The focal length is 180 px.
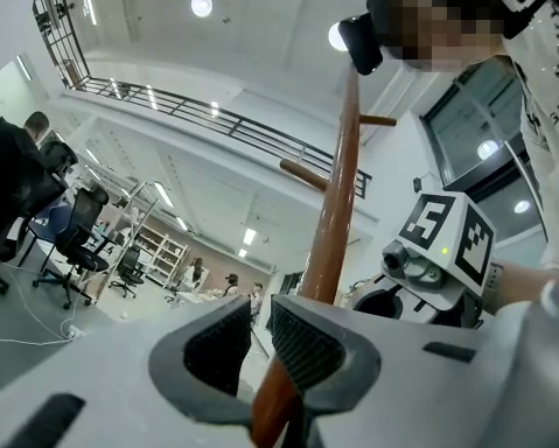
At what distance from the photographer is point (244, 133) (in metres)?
2.851

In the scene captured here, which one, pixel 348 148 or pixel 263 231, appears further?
pixel 263 231

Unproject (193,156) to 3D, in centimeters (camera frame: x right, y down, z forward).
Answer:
(-129.9, -101.5, 235.2)

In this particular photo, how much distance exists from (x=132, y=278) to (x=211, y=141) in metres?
3.486

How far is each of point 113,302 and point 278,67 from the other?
5.950 metres

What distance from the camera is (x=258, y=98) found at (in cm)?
356.8

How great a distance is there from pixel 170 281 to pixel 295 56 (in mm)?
7396

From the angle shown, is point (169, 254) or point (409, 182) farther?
point (169, 254)

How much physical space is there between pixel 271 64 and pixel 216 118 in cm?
195.0

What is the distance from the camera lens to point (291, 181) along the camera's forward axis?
8.321ft

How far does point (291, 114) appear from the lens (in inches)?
140.78

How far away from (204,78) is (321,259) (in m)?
5.531

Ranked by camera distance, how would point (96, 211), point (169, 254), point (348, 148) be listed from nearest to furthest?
point (348, 148) → point (96, 211) → point (169, 254)

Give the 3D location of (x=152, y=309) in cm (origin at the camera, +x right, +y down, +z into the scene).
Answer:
(-283.7, 203.7, 324.1)

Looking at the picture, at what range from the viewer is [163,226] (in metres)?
5.741

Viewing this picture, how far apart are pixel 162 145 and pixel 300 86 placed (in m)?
3.293

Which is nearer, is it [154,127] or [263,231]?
[154,127]

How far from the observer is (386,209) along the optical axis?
2.515 m

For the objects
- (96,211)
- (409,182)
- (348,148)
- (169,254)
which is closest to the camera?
(348,148)

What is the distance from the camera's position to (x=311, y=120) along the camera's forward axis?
3.667m

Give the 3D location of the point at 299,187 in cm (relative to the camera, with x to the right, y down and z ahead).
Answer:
(29.5, -53.6, 254.3)

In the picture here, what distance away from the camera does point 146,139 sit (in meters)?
2.270

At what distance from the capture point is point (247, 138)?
2.904 m
